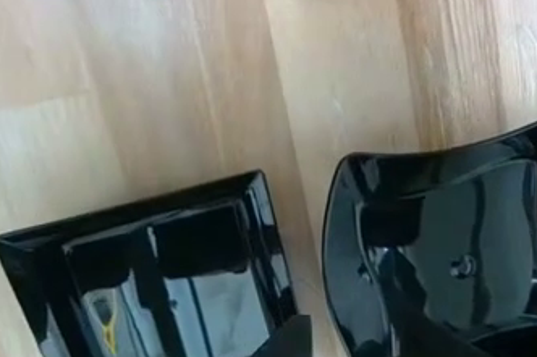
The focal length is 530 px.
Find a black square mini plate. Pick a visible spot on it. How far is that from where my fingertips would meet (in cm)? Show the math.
Where the fingertips would meet: pixel (371, 344), depth: about 10.9 cm
Black square mini plate: pixel (151, 278), depth: about 13.7 cm
Ahead = object depth - fingertip depth = 13.7 - 10.9 = 2.8 cm
Right of the fingertips: about -5.4 cm
Down from the fingertips: about -1.2 cm
Straight-line distance = sqrt(ahead^2 + right^2 + down^2) = sqrt(2.8^2 + (-5.4)^2 + (-1.2)^2) = 6.2 cm
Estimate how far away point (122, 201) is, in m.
0.135
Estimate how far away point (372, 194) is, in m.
0.142
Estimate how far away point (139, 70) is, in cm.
12.7
